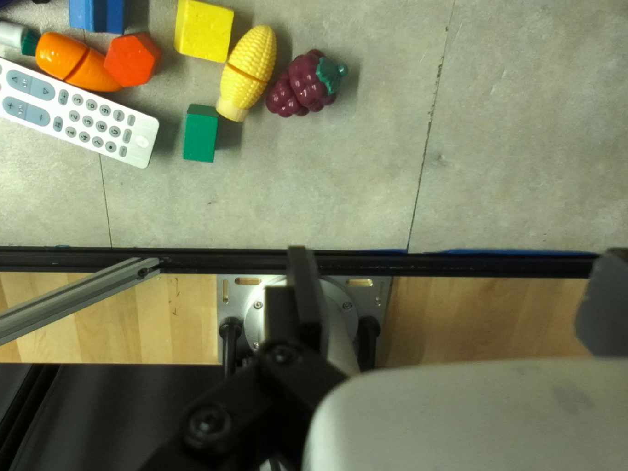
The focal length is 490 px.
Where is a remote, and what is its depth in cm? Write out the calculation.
Pixel: (41, 102)
Edges: (56, 137), (76, 87)
Span in the image = √((76 - 56)² + (137 - 87)²) = 54 px
Real span ≈ 4.7 cm
Depth = focal length × real span / span in the image = 490 × 4.7 / 54 = 42.6 cm
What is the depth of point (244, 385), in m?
0.105
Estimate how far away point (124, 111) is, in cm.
42.0
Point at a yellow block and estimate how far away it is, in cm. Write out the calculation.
Pixel: (204, 23)
Edges: (176, 26), (230, 34)
Span in the image = √((230 - 176)² + (34 - 26)²) = 55 px
Real span ≈ 4.3 cm
Depth = focal length × real span / span in the image = 490 × 4.3 / 55 = 38.3 cm
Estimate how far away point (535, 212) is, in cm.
49.0
